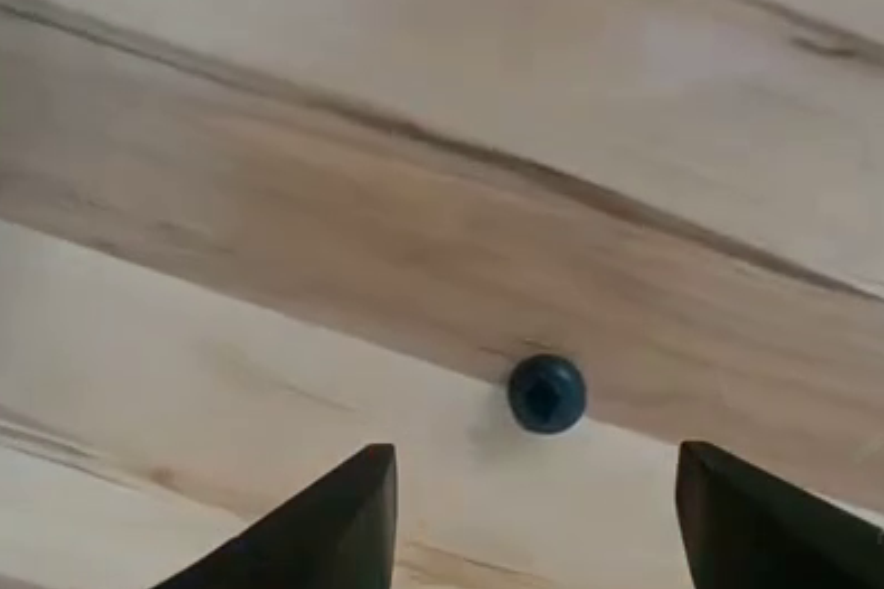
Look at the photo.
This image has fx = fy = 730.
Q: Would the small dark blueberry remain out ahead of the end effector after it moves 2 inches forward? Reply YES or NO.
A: NO
